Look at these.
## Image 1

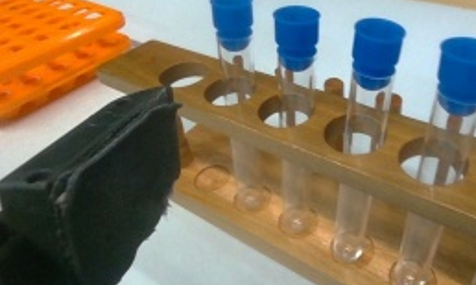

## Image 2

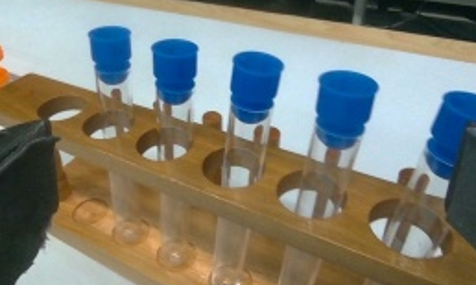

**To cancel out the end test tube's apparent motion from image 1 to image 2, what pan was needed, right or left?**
Left

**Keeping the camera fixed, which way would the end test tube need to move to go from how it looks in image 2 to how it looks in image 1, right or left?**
Right

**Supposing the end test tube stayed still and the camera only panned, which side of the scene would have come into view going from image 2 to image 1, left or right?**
Left

